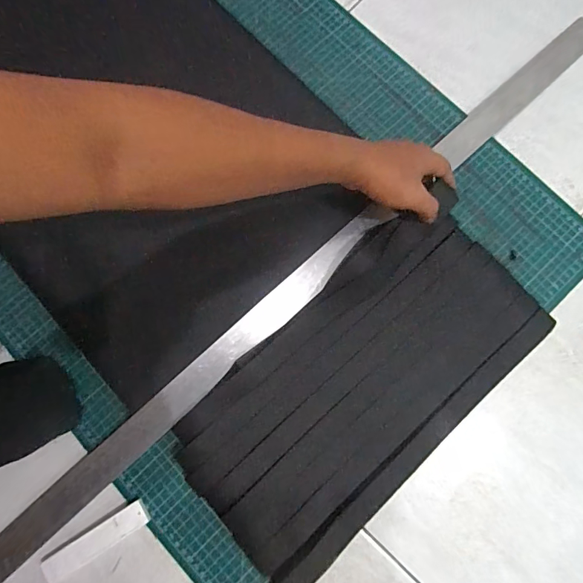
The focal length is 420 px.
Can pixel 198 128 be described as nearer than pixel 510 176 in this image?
Yes

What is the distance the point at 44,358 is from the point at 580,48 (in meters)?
0.77

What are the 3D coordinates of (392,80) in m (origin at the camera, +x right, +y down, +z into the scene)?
(0.131, -0.275, 0.544)

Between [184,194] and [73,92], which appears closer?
[73,92]

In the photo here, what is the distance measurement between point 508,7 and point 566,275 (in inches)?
14.31

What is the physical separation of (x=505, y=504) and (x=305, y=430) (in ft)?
0.74

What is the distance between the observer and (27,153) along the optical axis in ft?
0.69

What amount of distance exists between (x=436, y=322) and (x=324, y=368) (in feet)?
0.45

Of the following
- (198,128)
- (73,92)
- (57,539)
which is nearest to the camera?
(73,92)

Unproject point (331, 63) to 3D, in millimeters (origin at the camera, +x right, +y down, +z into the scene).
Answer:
(53, -301, 547)

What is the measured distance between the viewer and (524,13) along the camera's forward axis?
555 millimetres

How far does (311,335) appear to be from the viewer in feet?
1.52

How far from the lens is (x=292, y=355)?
1.511ft

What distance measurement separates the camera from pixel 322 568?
1.356 feet

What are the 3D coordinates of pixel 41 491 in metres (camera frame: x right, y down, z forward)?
(-0.267, 0.213, 0.436)

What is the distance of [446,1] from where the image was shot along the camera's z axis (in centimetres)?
56.0

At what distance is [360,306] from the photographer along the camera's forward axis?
46.8 centimetres

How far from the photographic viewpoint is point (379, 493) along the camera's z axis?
1.428ft

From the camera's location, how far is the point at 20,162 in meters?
0.21

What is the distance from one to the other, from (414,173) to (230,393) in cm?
29.5

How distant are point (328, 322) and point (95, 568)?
1.155ft

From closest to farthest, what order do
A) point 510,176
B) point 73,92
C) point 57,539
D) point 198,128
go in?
1. point 73,92
2. point 198,128
3. point 57,539
4. point 510,176

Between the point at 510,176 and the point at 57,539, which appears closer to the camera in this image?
the point at 57,539
